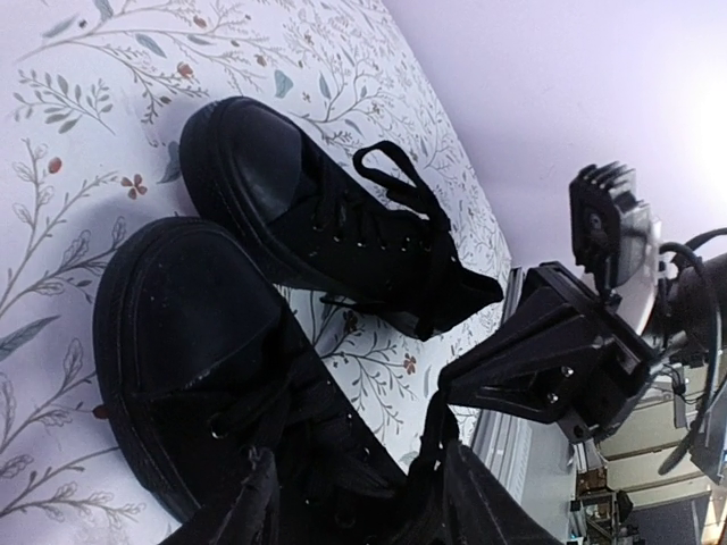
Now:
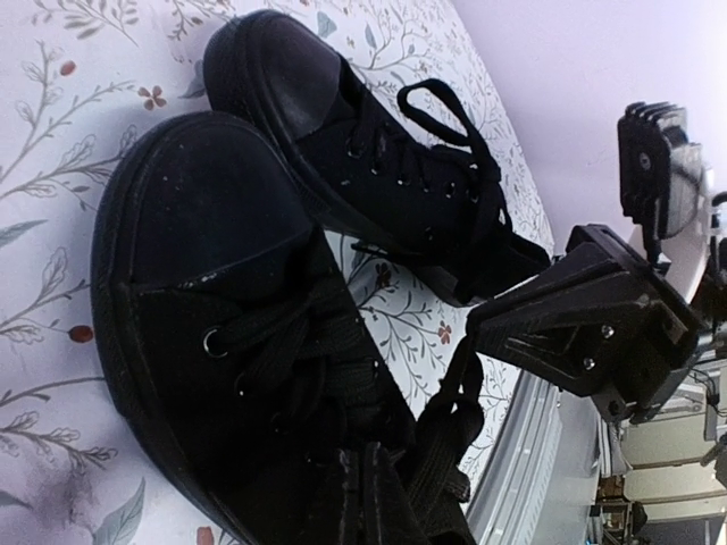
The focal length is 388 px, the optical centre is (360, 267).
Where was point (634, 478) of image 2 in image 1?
[615, 468]
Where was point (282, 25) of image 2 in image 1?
[248, 114]
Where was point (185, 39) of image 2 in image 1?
[157, 121]
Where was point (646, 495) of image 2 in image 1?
[630, 483]
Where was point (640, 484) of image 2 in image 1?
[622, 473]
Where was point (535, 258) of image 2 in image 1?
[489, 290]
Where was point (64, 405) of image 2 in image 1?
[97, 473]
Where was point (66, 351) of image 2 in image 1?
[92, 427]
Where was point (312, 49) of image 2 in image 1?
[277, 133]
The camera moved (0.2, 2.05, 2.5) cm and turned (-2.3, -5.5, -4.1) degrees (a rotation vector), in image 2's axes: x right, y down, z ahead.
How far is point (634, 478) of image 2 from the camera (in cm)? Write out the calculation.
Match in image 1: (615, 468)
Lens distortion: too large to triangulate
Depth: about 351.4 cm
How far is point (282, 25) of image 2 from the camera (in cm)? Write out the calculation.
Match in image 1: (248, 114)
Lens distortion: too large to triangulate
Depth: about 13.3 cm
